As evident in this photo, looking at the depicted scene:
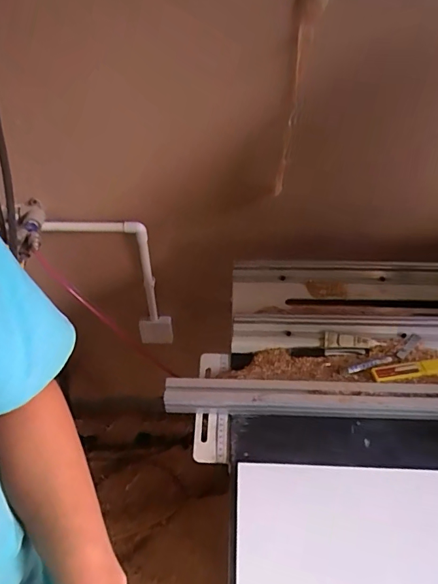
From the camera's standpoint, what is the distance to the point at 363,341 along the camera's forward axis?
2.508ft

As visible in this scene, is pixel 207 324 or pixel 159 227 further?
pixel 207 324

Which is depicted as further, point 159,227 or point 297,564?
point 159,227

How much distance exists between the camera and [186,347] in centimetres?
124.3

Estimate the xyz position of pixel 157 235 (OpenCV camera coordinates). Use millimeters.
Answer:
(-140, -129, 1018)

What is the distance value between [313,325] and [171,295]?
47.7 cm

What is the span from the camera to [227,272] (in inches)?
43.39

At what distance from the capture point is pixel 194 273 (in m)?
1.12

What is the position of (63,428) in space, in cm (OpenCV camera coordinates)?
(-14.8, 13.0, 42.2)

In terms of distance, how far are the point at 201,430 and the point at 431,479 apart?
0.34 metres

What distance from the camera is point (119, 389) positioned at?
1407mm

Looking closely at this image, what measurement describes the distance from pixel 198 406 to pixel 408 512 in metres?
0.33

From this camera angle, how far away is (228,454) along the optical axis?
67.0 centimetres

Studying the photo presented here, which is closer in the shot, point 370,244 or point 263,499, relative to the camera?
point 263,499

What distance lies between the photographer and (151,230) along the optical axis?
1.00 meters

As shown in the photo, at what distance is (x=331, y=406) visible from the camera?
2.291 feet

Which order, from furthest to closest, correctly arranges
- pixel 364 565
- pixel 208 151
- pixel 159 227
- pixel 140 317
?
pixel 140 317 > pixel 159 227 > pixel 208 151 > pixel 364 565

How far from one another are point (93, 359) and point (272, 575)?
927 millimetres

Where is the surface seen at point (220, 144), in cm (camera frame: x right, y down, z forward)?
(0.3, -25.9, 78.0)

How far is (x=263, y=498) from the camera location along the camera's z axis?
615 mm

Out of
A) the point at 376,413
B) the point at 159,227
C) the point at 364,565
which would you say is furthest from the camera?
the point at 159,227

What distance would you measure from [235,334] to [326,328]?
16.1 cm

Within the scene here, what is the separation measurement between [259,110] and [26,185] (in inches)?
19.86
